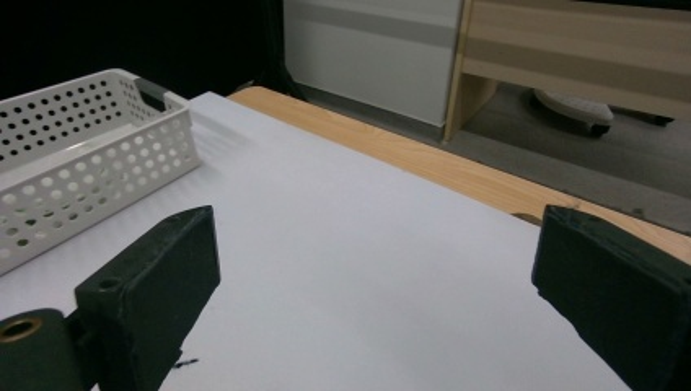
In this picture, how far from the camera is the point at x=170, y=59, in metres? 1.291 m.
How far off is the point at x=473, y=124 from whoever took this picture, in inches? 65.5 in.
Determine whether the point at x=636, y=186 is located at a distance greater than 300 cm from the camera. No.
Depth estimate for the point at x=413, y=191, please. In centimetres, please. 39.9 cm.
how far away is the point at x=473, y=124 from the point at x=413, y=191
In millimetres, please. 1410 mm.
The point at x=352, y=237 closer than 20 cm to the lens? No.
